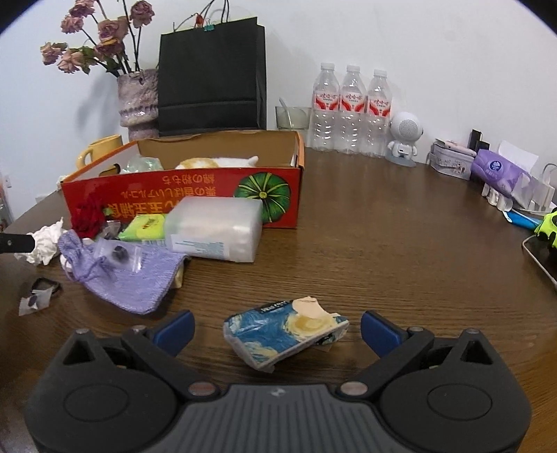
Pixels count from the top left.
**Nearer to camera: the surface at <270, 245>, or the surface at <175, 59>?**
the surface at <270, 245>

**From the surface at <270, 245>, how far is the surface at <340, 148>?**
455 mm

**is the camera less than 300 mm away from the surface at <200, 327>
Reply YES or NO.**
YES

